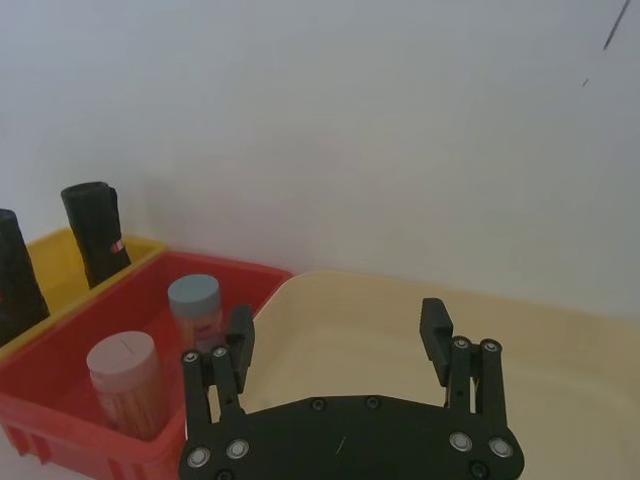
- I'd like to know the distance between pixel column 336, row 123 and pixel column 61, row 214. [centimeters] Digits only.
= 45
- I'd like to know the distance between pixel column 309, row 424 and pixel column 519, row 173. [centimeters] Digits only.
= 30
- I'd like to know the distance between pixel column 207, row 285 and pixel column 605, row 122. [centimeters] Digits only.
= 37
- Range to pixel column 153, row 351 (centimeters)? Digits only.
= 31
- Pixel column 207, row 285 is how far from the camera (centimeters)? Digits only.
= 39
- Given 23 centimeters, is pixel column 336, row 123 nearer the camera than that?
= No
